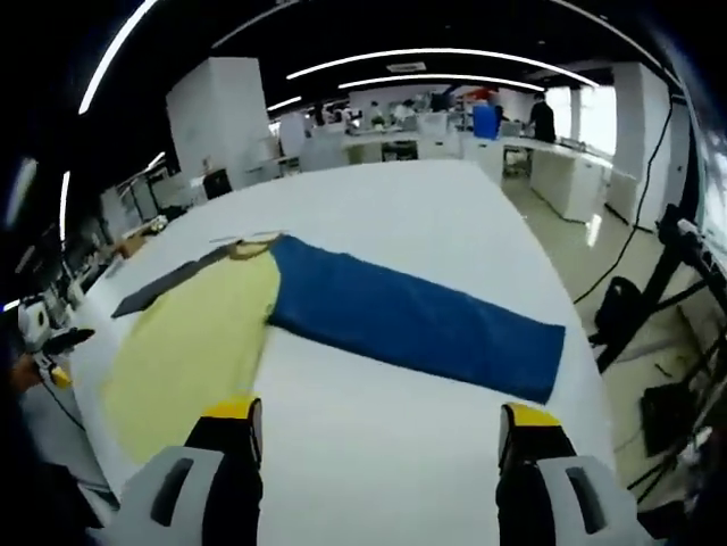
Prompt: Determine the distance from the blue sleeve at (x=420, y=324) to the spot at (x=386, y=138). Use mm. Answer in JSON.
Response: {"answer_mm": 2407}

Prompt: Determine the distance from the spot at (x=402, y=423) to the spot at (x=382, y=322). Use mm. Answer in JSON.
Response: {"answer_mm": 105}

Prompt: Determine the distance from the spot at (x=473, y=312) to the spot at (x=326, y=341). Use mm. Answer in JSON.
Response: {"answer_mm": 151}

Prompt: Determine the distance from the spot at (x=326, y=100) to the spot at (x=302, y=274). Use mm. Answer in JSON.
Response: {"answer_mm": 6525}

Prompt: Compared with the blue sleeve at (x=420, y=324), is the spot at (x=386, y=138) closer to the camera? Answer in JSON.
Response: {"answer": false}

